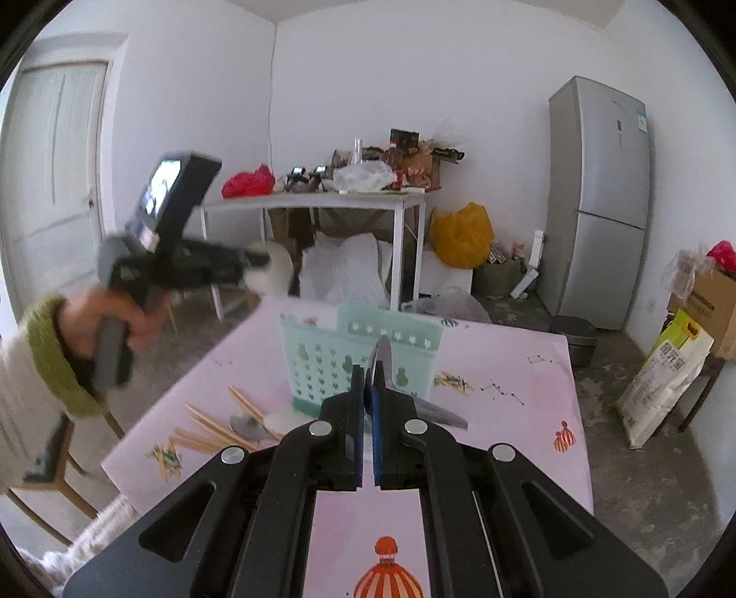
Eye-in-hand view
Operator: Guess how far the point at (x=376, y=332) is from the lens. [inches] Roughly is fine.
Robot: 13 inches.
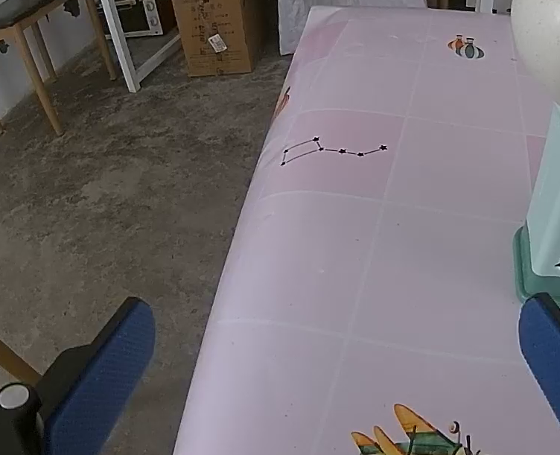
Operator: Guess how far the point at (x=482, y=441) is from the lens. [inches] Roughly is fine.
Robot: 7 inches.
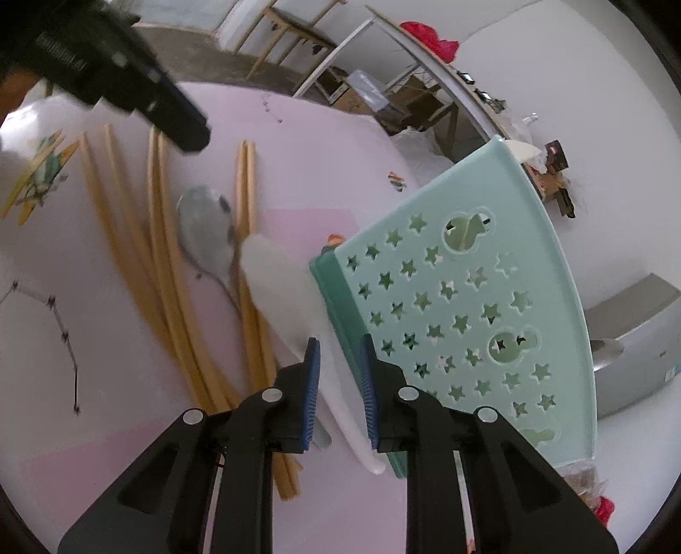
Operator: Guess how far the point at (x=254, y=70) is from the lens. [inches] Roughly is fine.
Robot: 40 inches.
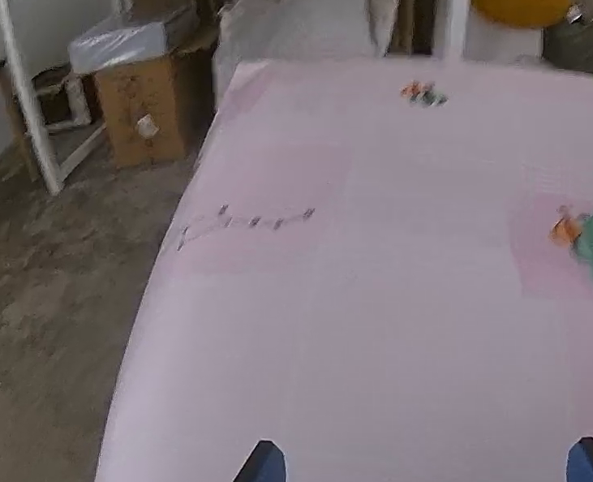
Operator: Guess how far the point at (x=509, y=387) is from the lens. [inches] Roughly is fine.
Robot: 7 inches.
